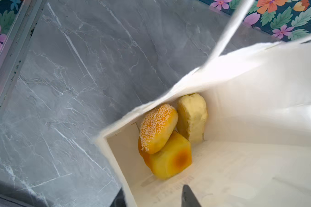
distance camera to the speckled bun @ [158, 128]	10 inches
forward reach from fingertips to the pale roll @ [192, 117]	7 inches
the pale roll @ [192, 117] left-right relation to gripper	right
